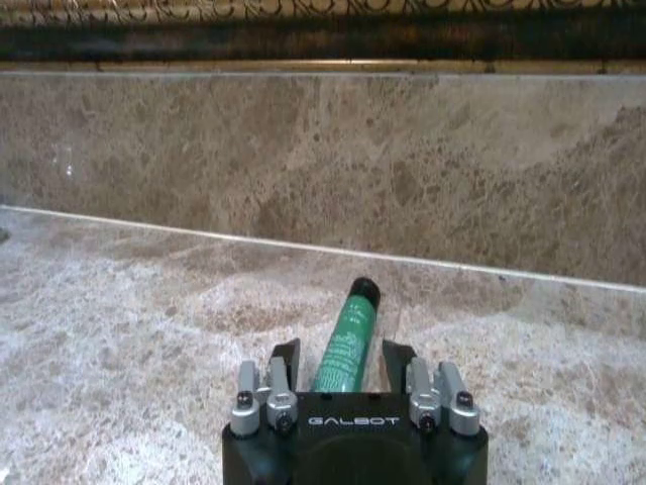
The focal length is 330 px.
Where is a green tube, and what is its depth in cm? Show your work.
Pixel: (339, 374)
Edges: (333, 333), (369, 341)
Apparent span = √((369 − 333)² + (341 − 333)²) = 37 px
Actual span ≈ 2.5 cm
Depth = focal length × actual span ÷ apparent span = 330 × 2.5 ÷ 37 = 22.3 cm
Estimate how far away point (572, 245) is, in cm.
25.7
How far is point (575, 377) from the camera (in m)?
0.209
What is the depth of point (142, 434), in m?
0.197
